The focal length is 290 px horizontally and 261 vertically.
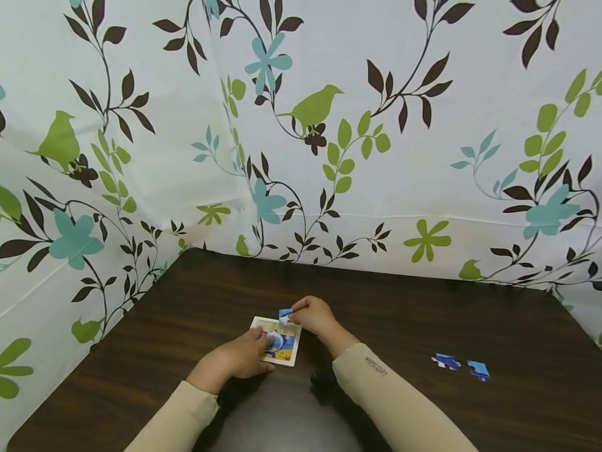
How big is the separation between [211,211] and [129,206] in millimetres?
234

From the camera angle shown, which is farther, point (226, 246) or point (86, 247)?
point (226, 246)

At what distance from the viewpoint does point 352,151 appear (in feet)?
1.822

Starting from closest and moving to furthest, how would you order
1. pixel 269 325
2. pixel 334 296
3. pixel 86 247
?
pixel 86 247 → pixel 269 325 → pixel 334 296

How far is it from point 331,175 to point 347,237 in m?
0.182

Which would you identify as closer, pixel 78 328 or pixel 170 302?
pixel 78 328

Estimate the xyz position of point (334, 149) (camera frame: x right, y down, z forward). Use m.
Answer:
(0.062, -0.161, 0.554)

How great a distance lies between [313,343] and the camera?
61.3 cm

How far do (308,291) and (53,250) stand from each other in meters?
0.554

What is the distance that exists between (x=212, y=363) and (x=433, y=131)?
56.7cm

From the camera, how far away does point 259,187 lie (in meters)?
0.611

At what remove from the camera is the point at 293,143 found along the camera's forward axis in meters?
0.550

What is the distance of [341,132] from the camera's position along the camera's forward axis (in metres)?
0.535

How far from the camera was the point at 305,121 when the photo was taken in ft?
1.732

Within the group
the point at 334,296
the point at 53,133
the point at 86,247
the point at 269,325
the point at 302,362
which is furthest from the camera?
the point at 334,296

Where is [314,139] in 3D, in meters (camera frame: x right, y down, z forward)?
(0.023, -0.181, 0.545)

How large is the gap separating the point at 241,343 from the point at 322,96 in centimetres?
50.0

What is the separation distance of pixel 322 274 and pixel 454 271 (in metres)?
0.326

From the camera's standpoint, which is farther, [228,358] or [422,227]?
[422,227]

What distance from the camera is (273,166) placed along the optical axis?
1.900 feet

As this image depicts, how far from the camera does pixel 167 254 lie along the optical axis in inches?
30.63

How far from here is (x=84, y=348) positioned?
1.731ft

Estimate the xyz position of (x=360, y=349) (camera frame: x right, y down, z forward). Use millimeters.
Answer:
(91, 213, 455)
